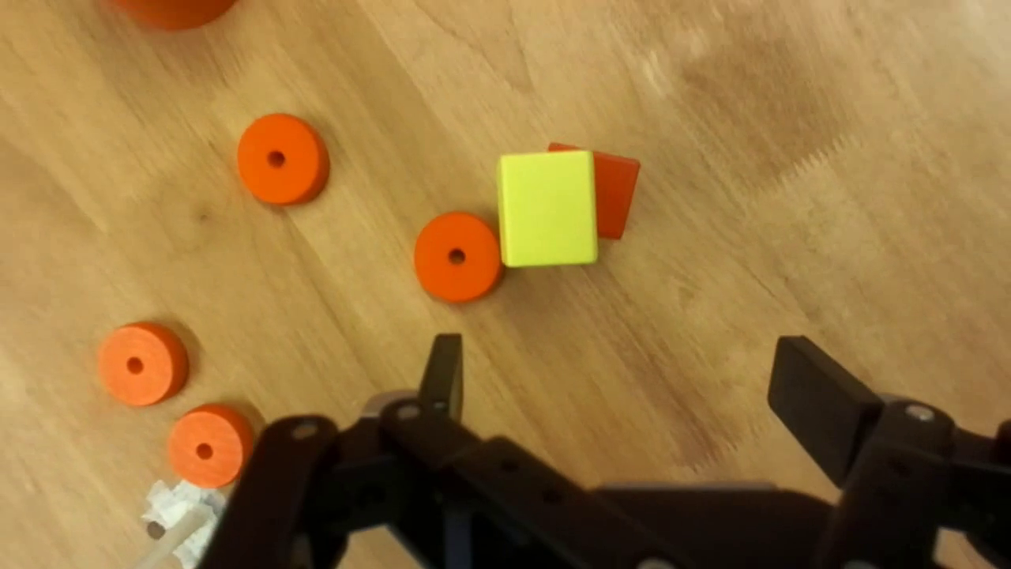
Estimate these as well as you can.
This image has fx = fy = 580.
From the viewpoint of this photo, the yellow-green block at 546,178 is 0.174 m away.
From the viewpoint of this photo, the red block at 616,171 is 0.199 m away.
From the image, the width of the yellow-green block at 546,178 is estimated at 0.029 m.
